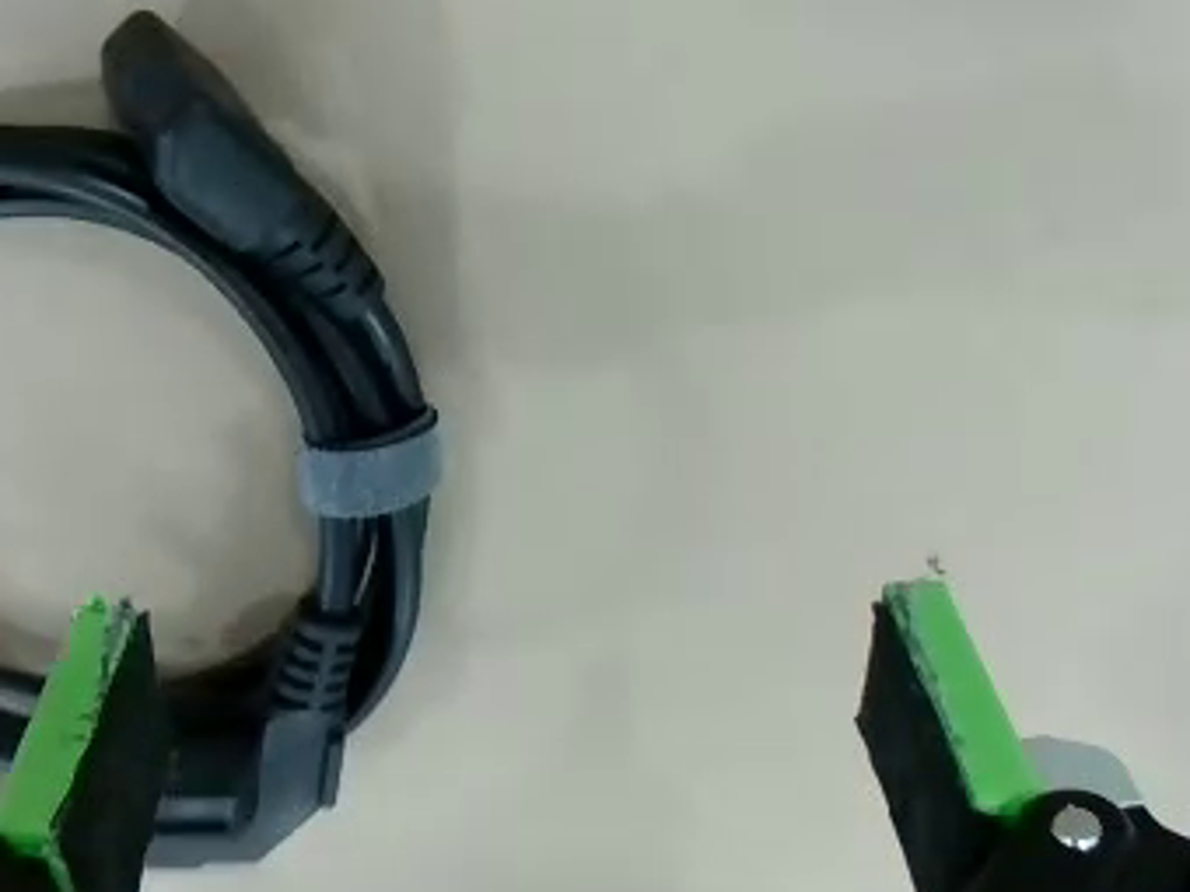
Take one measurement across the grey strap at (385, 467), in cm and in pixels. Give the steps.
Physical size ~ 2.5 cm
Edges: (304, 494), (440, 450)
Size in pixels = sqrt((440 - 304)**2 + (494 - 450)**2) = 143 px
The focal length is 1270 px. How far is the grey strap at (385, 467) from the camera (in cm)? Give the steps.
Depth = focal length * physical size / size in pixels = 1270 * 2.5 / 143 = 22.2 cm
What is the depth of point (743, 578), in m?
0.239
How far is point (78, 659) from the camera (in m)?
0.124
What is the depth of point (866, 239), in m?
0.217
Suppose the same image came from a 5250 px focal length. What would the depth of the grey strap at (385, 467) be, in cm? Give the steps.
Depth = focal length * physical size / size in pixels = 5250 * 2.5 / 143 = 91.8 cm
